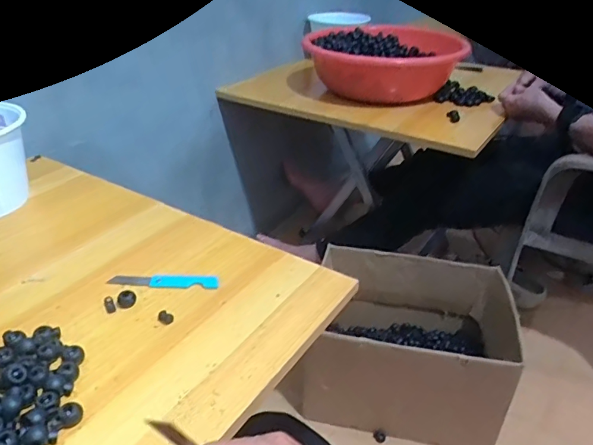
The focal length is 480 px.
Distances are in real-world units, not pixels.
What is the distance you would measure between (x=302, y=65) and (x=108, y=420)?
109.2 centimetres

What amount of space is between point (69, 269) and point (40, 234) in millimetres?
107

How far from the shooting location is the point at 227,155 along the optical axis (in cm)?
119.2

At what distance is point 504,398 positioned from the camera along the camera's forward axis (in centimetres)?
78.4

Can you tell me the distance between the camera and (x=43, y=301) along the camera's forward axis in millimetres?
481

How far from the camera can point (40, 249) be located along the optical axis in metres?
0.574

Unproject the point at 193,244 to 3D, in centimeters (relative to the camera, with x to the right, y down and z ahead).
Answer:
(-12.4, 2.6, 57.2)

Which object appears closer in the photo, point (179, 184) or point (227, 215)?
point (179, 184)

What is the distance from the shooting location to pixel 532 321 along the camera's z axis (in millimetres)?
1174

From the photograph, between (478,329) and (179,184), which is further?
(179,184)

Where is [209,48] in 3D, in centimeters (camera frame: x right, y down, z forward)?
(-18.5, -37.0, 101.2)

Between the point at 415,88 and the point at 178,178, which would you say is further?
the point at 178,178

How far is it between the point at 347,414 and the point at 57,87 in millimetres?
773

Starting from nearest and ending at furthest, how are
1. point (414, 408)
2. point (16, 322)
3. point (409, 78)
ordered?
point (16, 322), point (414, 408), point (409, 78)

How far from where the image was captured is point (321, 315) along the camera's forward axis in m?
0.460

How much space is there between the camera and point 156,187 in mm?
1061

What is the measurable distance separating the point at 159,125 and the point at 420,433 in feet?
2.612

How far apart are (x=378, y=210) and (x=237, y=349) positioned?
2.700ft

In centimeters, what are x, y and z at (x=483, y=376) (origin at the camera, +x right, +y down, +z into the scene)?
(30.0, 24.7, 76.1)

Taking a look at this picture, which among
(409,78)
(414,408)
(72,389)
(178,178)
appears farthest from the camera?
(178,178)

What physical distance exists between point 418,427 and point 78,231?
0.673 meters

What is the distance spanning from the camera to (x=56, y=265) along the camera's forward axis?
0.537 m

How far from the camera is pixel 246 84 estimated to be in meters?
1.045
